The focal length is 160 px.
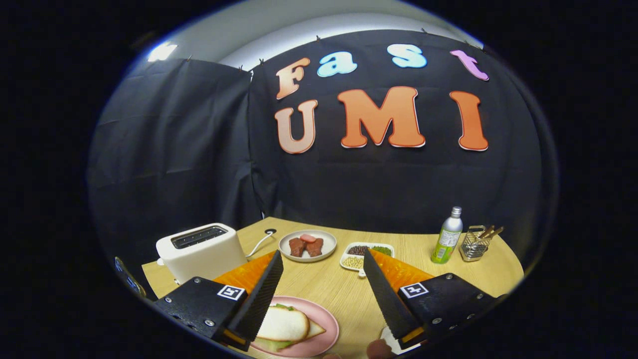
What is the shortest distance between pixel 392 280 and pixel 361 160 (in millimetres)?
668

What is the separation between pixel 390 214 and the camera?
681 millimetres

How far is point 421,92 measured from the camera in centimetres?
48.7

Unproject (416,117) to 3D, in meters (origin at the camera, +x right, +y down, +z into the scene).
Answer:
(0.372, -0.317, 0.533)

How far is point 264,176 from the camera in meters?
1.09

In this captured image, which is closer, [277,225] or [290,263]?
[290,263]

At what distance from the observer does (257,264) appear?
111 millimetres

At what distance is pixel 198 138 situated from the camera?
2.416 feet

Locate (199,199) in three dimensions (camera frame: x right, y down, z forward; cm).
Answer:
(-75.0, 9.2, 76.9)

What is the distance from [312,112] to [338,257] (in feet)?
2.54

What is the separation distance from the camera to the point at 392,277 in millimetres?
89

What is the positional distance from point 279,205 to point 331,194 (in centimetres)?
45.5

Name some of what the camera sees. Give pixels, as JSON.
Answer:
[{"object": "pink plate", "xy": [319, 344]}]

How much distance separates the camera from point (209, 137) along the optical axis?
80.5 cm

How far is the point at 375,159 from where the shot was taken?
67.5 centimetres

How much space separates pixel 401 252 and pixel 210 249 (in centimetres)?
52.0

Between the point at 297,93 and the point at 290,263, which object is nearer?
the point at 290,263

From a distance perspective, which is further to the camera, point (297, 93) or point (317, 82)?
point (297, 93)
